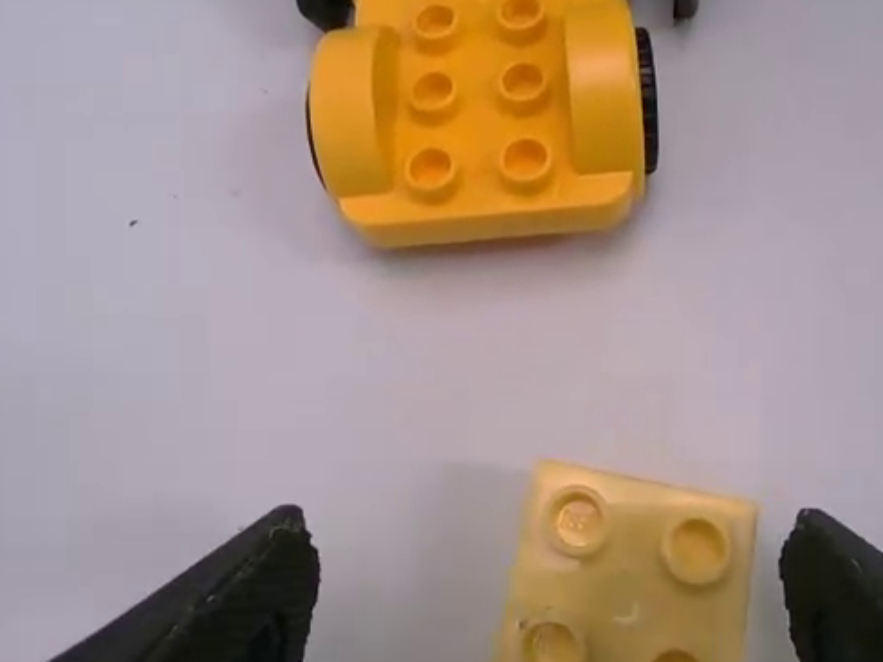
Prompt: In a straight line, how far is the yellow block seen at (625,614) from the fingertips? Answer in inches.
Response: 0.5 inches

